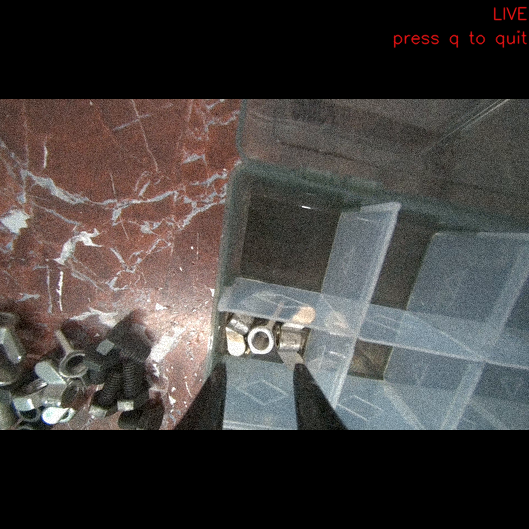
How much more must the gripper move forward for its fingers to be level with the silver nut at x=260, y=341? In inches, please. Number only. 1.4
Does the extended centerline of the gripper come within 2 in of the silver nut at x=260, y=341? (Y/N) Y
